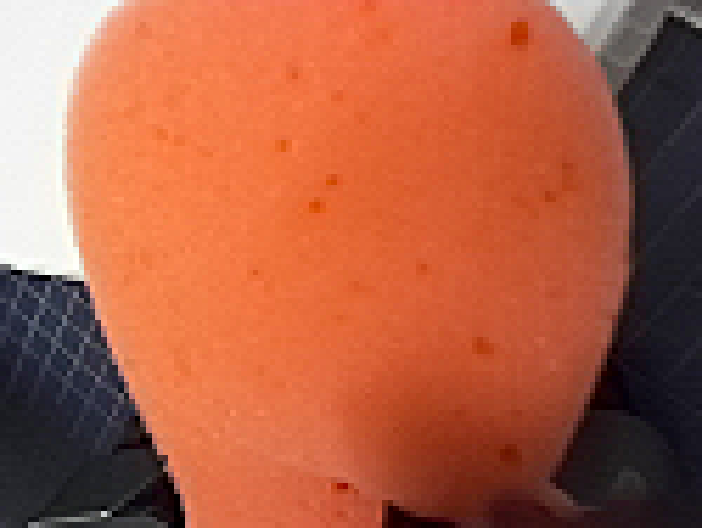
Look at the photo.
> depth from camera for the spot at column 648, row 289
Approx. 54.8 centimetres
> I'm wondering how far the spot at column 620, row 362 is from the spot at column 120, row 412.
Approx. 76.2 centimetres
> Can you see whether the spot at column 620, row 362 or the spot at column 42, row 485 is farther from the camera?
The spot at column 42, row 485
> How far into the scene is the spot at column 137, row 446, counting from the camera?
Approx. 63.6 centimetres
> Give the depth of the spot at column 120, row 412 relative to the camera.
Approx. 82.5 centimetres
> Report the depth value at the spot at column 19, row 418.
Approx. 90.5 centimetres
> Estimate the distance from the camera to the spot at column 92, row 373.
Approx. 82.9 centimetres
